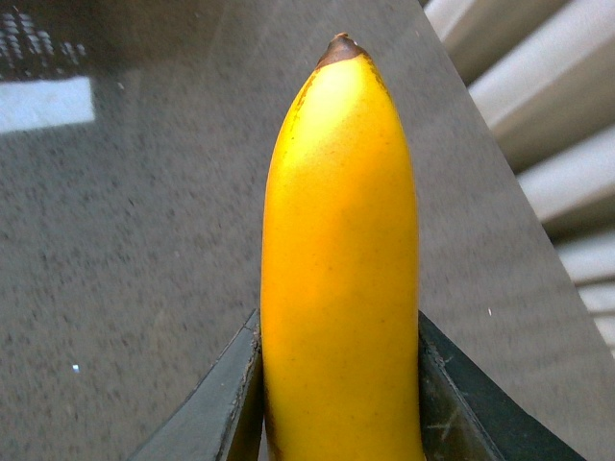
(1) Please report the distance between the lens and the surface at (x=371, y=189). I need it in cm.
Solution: It's about 7.4 cm away.
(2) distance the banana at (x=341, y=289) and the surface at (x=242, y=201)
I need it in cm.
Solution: It comes to 23.9 cm.
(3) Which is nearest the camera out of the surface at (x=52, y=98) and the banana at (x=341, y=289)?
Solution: I'd say the banana at (x=341, y=289).
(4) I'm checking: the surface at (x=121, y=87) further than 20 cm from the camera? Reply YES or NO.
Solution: YES
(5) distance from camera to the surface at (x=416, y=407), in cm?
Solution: Its depth is about 7.9 cm.
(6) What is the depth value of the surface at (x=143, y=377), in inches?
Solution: 9.2 in from the camera.
